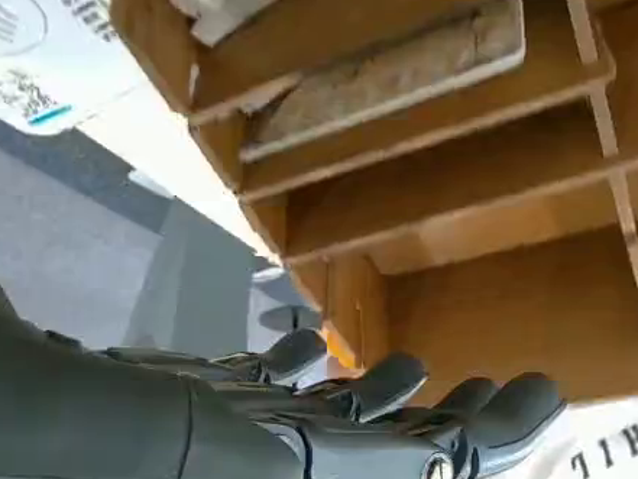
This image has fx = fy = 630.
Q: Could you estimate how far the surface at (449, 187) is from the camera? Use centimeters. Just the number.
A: 17.6
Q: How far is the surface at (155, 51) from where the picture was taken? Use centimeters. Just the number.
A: 16.0
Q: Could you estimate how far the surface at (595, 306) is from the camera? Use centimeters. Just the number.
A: 20.9
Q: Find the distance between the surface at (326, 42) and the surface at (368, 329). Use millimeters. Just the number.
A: 117
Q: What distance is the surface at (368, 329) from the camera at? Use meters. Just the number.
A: 0.233
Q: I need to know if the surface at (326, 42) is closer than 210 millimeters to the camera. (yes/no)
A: Yes.
